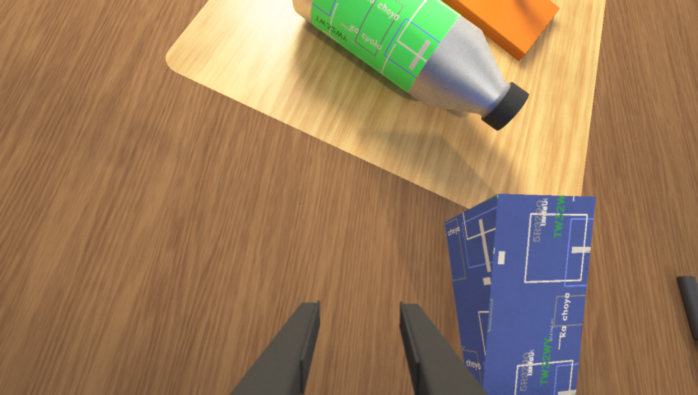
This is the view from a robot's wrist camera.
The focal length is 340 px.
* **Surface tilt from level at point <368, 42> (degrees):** 80 degrees
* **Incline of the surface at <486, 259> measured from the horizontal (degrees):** 90 degrees
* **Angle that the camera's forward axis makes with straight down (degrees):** 23 degrees
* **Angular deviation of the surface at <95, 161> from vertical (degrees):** 90 degrees
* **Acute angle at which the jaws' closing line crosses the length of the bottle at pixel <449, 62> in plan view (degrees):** 33 degrees
